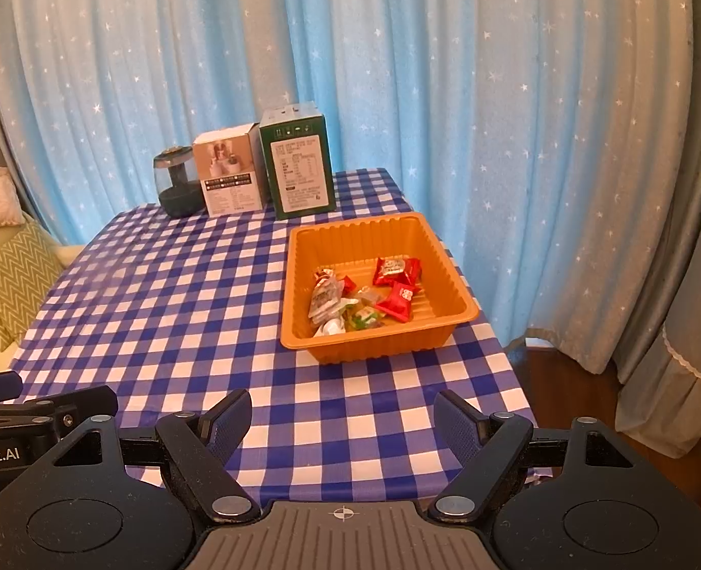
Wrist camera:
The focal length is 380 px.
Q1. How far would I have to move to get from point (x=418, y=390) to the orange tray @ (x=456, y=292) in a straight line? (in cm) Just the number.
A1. 12.2

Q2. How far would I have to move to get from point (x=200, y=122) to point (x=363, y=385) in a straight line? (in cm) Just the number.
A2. 95.0

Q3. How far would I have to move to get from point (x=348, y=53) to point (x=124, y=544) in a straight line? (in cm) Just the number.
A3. 99.0

